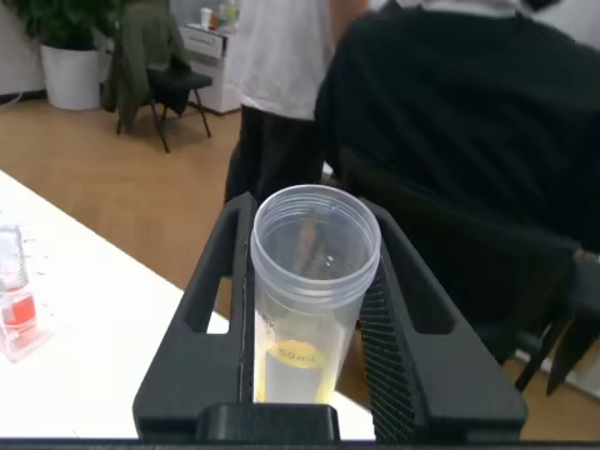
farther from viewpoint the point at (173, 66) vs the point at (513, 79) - the point at (173, 66)
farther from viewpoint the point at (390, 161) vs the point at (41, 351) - the point at (390, 161)
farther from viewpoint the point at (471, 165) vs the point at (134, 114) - the point at (134, 114)
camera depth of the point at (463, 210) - 66.5 cm
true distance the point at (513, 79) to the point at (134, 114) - 226.9 cm
